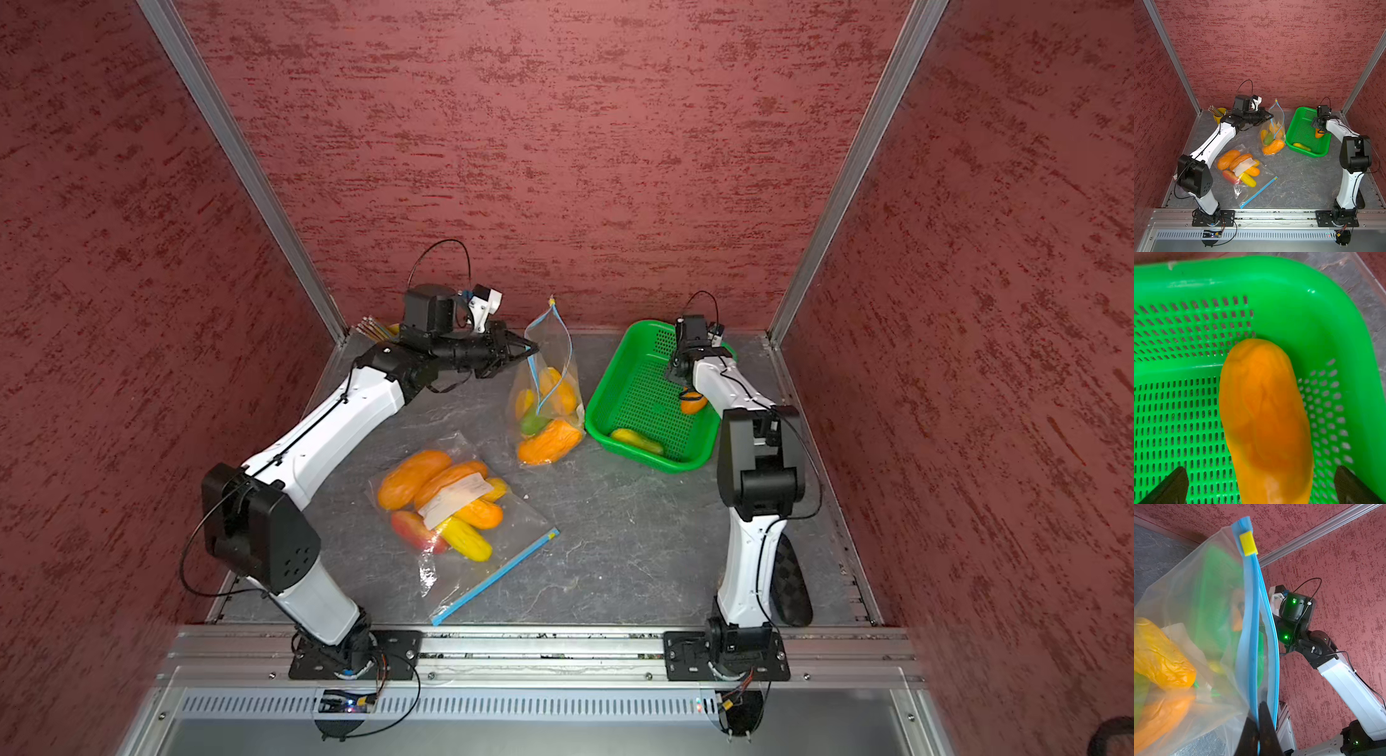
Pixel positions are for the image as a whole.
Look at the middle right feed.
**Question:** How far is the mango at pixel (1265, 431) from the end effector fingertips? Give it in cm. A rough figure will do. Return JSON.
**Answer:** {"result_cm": 3}

